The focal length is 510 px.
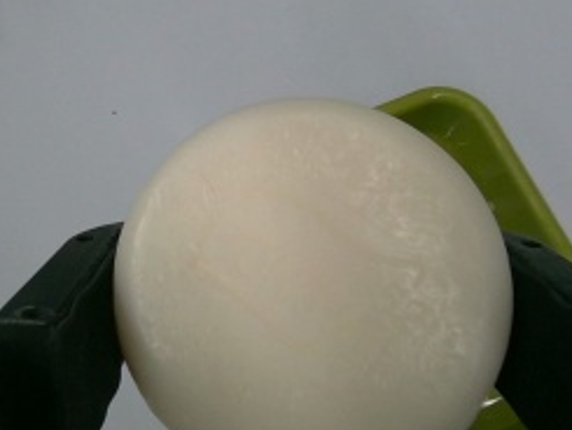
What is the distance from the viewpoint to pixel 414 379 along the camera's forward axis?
0.204 ft

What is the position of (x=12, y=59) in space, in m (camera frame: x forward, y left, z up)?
(0.227, 0.127, 0.072)

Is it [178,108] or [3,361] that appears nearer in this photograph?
[3,361]

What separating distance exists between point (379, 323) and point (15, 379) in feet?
0.147

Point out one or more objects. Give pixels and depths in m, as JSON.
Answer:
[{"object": "round white soap bar", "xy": [311, 293], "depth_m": 0.063}]

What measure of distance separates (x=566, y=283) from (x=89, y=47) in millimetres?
222

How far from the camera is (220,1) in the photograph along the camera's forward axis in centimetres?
24.2

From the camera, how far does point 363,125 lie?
7.4 centimetres

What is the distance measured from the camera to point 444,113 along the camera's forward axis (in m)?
0.195

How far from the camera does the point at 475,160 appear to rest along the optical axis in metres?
0.195

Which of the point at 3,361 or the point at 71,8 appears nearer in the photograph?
the point at 3,361

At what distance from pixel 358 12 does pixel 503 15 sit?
6.8cm

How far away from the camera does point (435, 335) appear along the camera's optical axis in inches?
2.49

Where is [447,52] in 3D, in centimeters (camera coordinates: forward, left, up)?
(23.9, -7.3, 7.5)

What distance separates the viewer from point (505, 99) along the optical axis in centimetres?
23.3

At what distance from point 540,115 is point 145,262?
21.6 cm

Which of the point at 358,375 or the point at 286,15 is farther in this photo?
the point at 286,15

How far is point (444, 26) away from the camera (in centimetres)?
24.3
